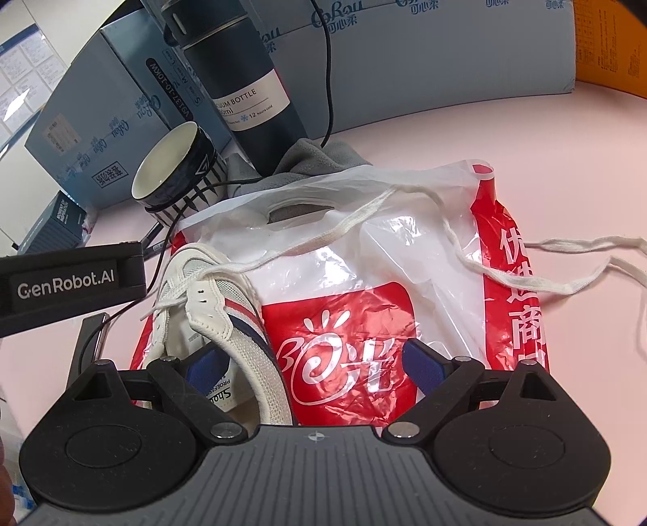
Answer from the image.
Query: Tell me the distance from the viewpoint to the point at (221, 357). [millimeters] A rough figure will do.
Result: 124 mm
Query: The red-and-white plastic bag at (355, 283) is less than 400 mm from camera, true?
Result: Yes
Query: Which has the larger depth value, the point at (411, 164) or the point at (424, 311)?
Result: The point at (411, 164)
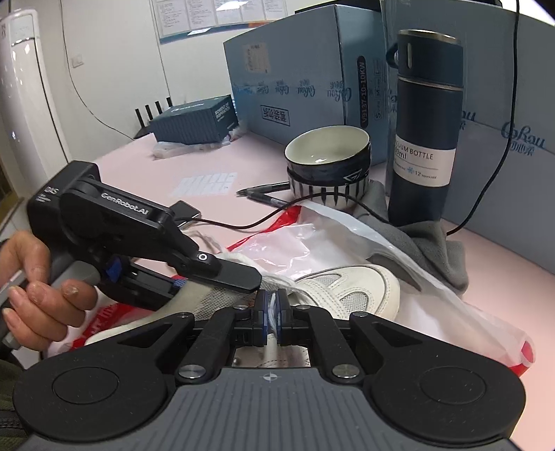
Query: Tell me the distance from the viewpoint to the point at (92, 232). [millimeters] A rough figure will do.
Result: 141 mm
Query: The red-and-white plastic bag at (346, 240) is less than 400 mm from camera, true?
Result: Yes
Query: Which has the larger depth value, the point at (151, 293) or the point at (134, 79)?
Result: The point at (134, 79)
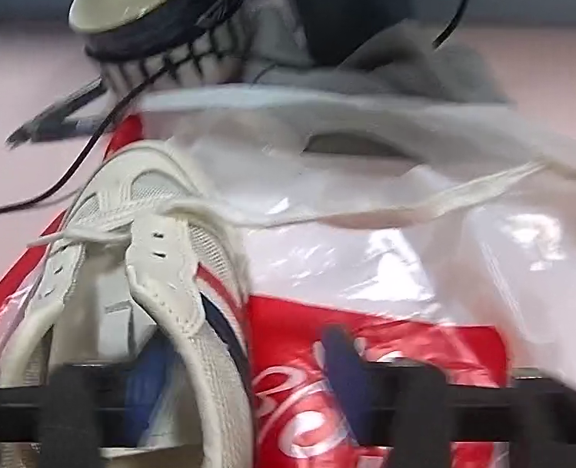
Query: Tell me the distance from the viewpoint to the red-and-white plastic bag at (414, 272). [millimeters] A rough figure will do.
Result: 225 mm
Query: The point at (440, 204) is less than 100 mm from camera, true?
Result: No
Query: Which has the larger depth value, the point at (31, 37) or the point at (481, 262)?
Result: The point at (31, 37)
